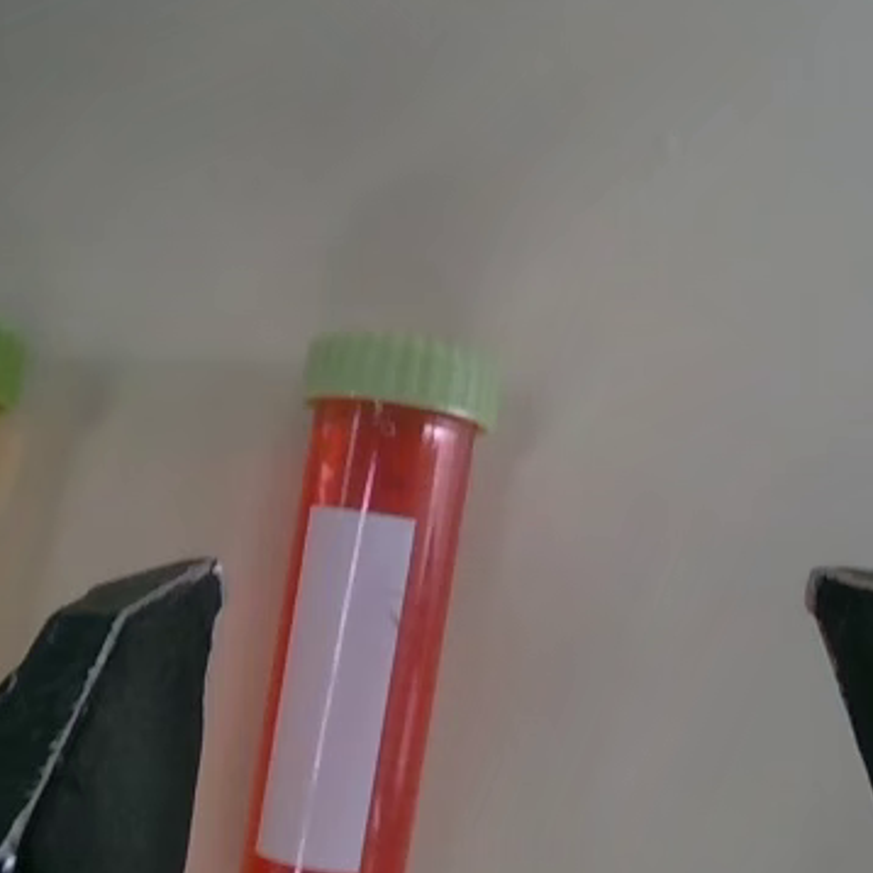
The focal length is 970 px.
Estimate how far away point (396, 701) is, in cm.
16.7
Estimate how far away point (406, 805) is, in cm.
17.0
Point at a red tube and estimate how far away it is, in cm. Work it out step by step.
Location: (337, 786)
Edges: (272, 685), (429, 711)
Apparent size = sqrt((429 - 272)^2 + (711 - 685)^2) = 159 px
Actual size: about 2.8 cm
Depth = focal length * actual size / apparent size = 970 * 2.8 / 159 = 17.1 cm
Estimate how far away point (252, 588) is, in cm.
18.7
